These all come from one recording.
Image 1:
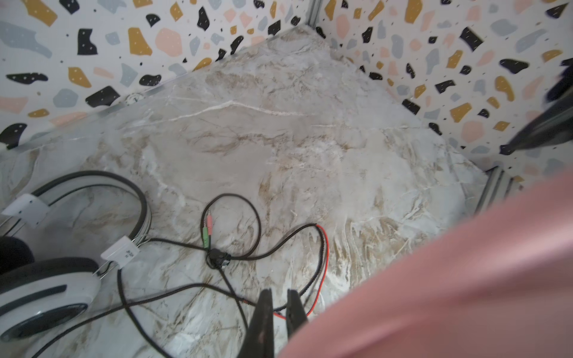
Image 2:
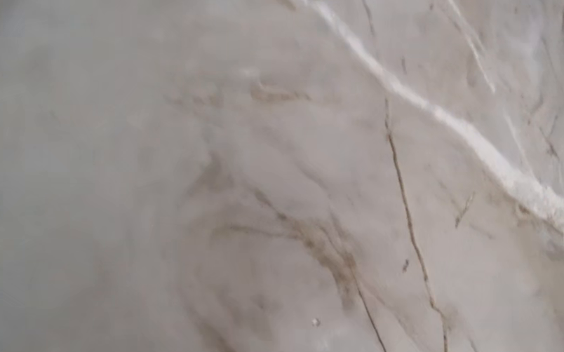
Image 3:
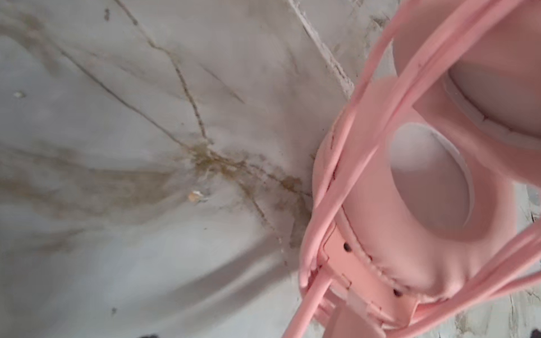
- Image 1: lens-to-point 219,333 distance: 30.5 cm
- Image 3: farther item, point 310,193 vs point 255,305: point 310,193
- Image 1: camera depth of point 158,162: 39.0 cm
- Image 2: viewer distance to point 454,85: 16.9 cm
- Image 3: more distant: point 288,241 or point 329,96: point 329,96
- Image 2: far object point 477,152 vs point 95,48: point 477,152
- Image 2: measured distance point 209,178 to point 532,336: 12.9 cm
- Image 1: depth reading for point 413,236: 43.8 cm
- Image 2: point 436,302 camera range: 15.0 cm
